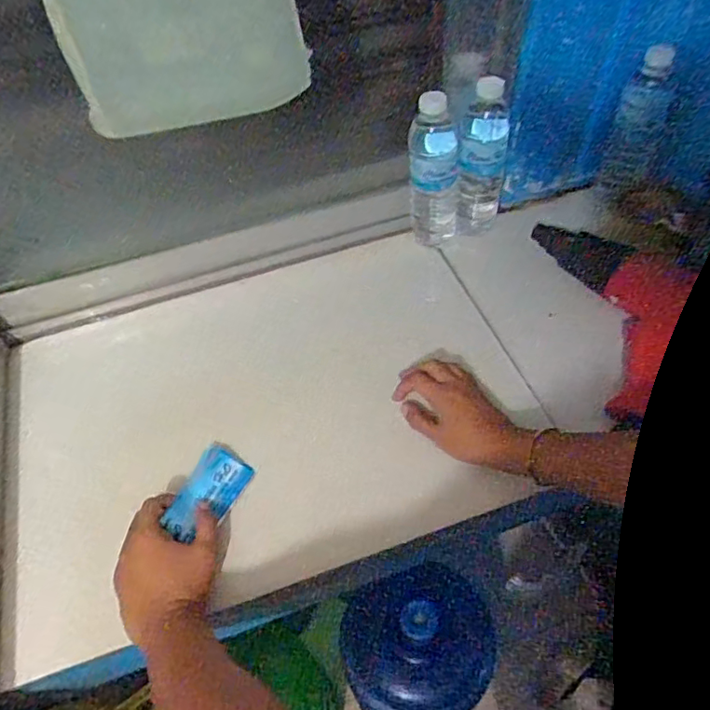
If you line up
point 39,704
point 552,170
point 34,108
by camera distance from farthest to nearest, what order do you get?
point 552,170 > point 34,108 > point 39,704

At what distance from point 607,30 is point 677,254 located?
0.262 m

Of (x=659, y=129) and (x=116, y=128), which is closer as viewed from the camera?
(x=116, y=128)

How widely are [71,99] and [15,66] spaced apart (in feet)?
0.169

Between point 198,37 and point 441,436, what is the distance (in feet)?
1.539

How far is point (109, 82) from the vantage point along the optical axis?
559 mm

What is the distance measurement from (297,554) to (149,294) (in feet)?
1.360

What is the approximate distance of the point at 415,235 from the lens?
78.8cm

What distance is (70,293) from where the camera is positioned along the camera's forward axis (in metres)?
0.723

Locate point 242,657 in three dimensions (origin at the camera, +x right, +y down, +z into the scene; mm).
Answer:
(-115, 309, 576)

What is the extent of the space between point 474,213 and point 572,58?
0.697 ft

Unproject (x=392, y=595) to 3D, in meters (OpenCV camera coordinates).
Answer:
(0.037, 0.239, 0.559)

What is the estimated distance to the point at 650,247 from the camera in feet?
2.218

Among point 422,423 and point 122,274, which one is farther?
point 122,274

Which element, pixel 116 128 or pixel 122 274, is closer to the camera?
pixel 116 128

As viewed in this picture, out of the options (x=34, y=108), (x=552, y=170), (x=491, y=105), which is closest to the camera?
(x=34, y=108)

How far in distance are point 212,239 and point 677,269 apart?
0.565m

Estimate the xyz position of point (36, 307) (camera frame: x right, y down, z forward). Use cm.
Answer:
(-40.2, -6.0, 71.2)

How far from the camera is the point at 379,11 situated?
55.7 cm

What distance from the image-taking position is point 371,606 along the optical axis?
0.565 meters

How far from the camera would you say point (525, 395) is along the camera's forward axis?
0.637 metres

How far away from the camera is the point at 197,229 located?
73.0 cm

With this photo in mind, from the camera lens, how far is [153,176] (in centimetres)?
66.1
